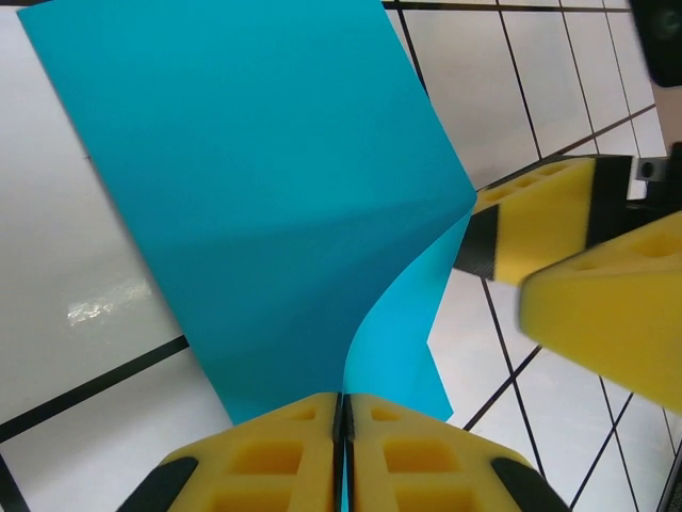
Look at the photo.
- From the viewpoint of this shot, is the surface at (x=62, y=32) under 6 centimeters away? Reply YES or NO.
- NO
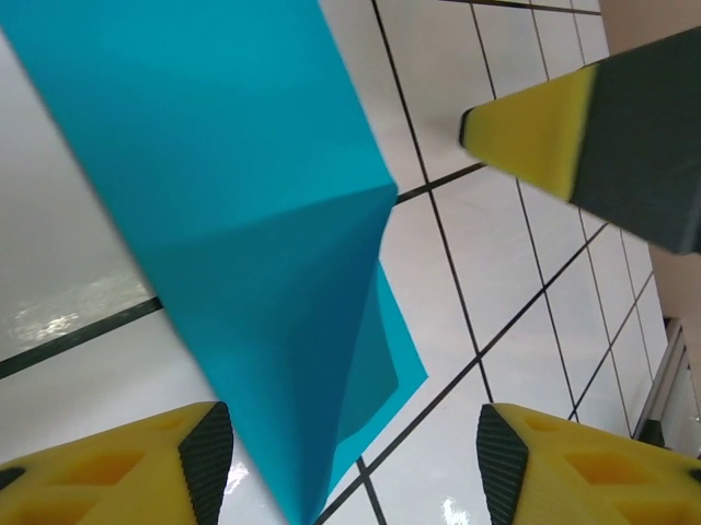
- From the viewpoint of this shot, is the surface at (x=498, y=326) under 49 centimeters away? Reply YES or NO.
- YES
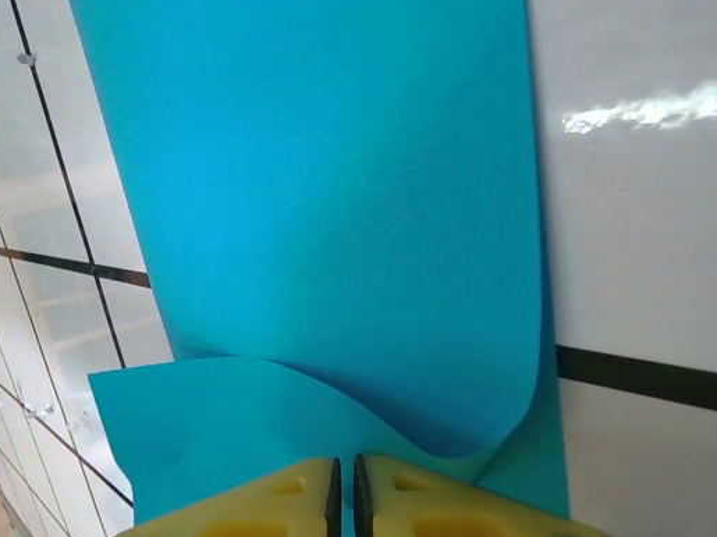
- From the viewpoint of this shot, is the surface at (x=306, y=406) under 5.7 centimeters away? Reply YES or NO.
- NO
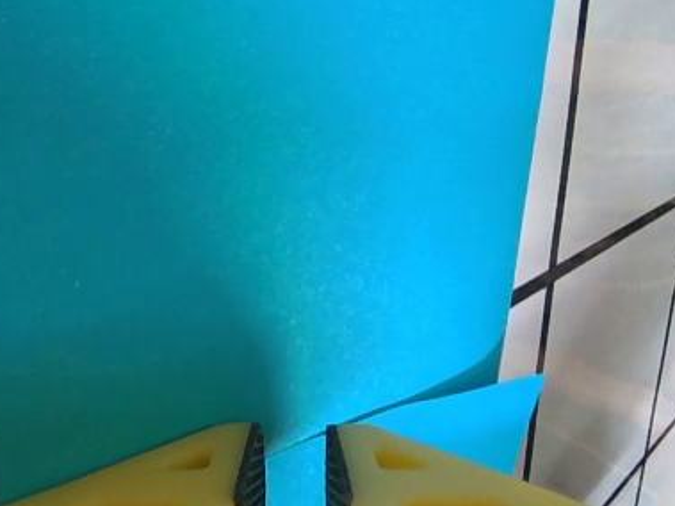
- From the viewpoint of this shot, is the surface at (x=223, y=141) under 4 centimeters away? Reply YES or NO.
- NO
